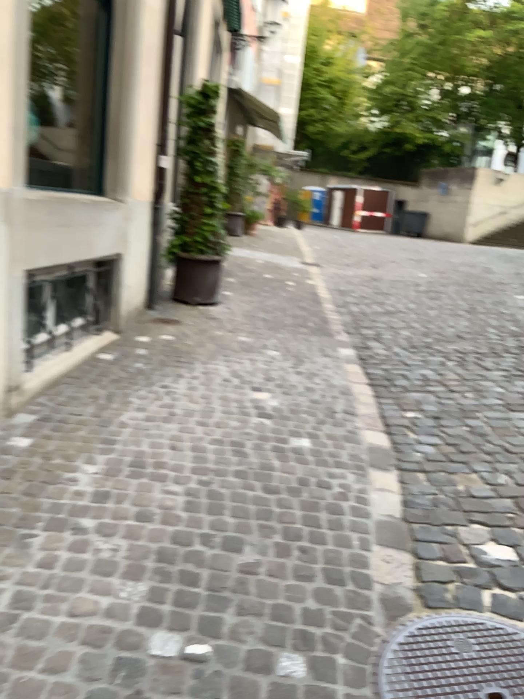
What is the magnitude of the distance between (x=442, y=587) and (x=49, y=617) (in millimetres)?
1403

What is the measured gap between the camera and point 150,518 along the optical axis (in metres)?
2.40

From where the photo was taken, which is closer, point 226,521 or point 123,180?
point 226,521

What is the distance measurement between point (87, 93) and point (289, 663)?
417 cm

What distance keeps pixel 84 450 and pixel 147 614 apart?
1.13 m

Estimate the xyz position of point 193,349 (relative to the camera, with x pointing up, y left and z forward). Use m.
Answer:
(-0.02, 0.55, 4.62)

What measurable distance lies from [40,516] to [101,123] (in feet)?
10.5

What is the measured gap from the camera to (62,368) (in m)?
3.82

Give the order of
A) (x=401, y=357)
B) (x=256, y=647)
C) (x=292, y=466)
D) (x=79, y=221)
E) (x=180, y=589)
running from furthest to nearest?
(x=401, y=357) > (x=79, y=221) > (x=292, y=466) > (x=180, y=589) > (x=256, y=647)

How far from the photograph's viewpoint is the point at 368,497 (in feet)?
9.11

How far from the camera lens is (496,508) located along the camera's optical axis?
2.74m

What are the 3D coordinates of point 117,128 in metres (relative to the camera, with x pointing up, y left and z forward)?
(1.62, 1.08, 4.32)

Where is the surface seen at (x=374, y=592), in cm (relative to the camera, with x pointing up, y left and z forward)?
(-90, -41, 215)

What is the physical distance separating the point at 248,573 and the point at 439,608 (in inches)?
27.5

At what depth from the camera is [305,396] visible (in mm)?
3938

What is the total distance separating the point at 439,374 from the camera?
4.59 meters

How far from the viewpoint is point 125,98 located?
4.27 metres

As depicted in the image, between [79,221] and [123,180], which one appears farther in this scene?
[123,180]

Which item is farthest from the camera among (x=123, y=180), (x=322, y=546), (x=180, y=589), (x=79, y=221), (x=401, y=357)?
(x=401, y=357)

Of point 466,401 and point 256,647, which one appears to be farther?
point 466,401

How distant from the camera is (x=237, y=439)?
10.4 ft

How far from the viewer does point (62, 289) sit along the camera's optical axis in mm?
3936

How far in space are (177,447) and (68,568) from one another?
3.30ft
